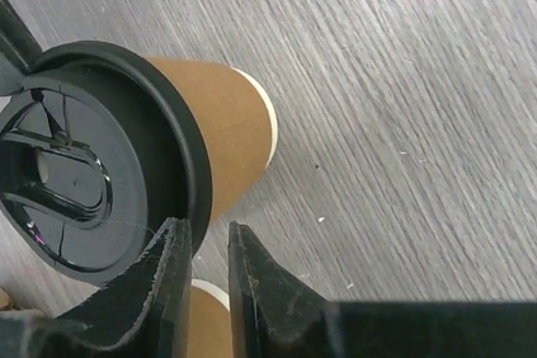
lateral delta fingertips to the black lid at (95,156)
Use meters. 0.034 meters to the left to line up with the black lid at (95,156).
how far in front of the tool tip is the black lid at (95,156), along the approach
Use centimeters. Looks like 1.9 centimeters.
